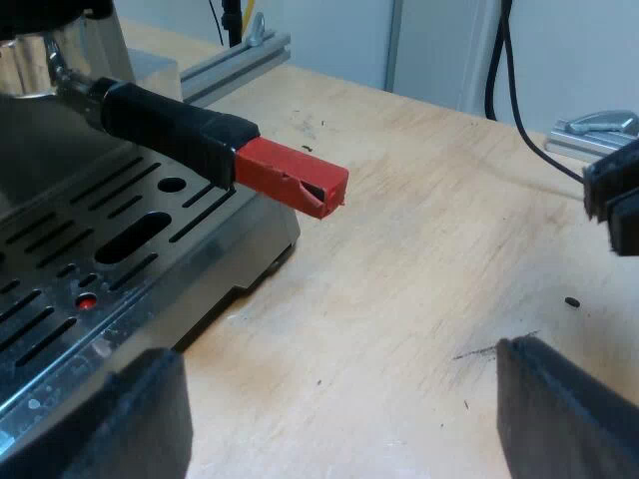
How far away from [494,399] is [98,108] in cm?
26.4

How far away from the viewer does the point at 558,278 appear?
443 millimetres

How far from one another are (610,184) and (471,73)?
111.7 centimetres

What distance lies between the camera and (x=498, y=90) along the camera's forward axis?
1289 millimetres

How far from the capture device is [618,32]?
1.103 meters

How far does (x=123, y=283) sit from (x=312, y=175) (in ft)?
0.474

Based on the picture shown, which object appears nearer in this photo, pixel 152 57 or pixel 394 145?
pixel 152 57

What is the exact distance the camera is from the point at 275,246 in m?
0.414

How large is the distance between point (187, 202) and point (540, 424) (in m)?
0.327

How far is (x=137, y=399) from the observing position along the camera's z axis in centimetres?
9.4

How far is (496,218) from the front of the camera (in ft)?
1.643

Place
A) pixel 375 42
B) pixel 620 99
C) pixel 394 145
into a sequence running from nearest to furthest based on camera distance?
pixel 394 145, pixel 620 99, pixel 375 42

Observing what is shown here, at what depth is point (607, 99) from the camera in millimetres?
1176

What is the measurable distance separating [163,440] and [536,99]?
1298 millimetres

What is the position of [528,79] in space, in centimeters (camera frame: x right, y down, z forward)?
(41.5, -36.2, 125.8)

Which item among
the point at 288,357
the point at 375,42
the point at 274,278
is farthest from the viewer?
the point at 375,42

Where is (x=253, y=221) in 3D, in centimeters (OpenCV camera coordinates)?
(-4.8, -2.2, 39.2)

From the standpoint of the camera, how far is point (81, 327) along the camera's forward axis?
306 millimetres

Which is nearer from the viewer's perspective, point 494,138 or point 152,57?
point 152,57

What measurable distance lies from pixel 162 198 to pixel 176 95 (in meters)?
0.167

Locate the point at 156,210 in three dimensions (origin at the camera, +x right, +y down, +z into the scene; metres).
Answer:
(-0.109, -0.028, 0.386)

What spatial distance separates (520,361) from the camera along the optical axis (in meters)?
0.106

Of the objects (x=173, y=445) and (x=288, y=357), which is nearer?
(x=173, y=445)
